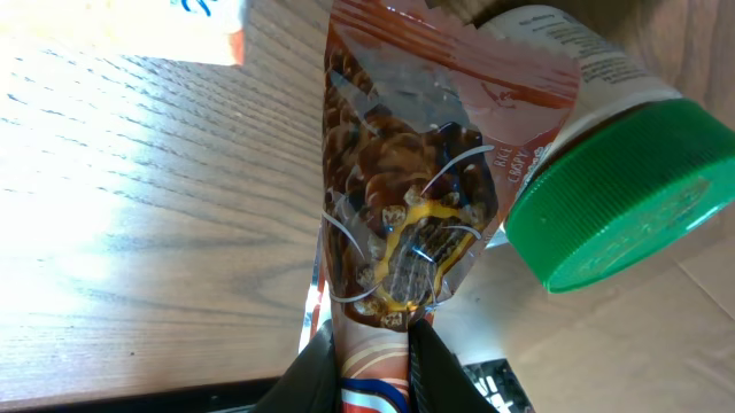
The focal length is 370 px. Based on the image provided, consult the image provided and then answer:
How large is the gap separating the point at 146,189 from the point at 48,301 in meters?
0.081

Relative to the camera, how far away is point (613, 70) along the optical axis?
10.3 cm

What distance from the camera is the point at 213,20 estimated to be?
2.94 inches

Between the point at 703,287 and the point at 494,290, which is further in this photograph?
the point at 703,287

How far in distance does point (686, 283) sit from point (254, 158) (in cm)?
81.9

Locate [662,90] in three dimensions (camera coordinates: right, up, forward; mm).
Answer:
(79, 32, 99)

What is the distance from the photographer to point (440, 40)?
8.6cm

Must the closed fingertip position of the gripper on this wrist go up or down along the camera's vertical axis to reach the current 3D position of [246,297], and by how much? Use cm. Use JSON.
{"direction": "down", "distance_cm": 2.1}

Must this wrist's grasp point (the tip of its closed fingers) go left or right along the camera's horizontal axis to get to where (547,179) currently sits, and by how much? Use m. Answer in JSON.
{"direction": "right", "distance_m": 0.049}

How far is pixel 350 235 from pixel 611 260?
0.092m

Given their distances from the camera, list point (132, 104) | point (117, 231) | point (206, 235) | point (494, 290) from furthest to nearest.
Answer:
1. point (494, 290)
2. point (206, 235)
3. point (117, 231)
4. point (132, 104)

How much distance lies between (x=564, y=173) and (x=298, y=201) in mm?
112

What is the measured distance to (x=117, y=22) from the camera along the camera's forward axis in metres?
0.069

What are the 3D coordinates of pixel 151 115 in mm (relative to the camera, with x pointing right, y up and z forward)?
(-68, 28, 114)

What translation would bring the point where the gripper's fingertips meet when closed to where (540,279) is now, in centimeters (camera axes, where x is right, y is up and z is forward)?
(5.2, 1.2, 1.6)

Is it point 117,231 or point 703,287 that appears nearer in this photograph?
point 117,231

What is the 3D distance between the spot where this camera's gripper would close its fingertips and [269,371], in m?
0.288

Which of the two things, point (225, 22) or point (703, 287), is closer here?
point (225, 22)

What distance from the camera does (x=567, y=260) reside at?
0.329 feet

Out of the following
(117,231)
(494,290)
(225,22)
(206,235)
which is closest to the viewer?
(225,22)

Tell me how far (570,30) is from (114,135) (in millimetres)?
148

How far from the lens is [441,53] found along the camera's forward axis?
3.32 inches

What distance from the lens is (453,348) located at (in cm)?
57.4

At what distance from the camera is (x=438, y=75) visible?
0.270ft

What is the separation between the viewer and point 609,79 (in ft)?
0.330

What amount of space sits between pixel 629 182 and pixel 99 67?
13.9cm

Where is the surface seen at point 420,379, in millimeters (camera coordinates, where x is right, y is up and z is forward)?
(9, -31, 67)
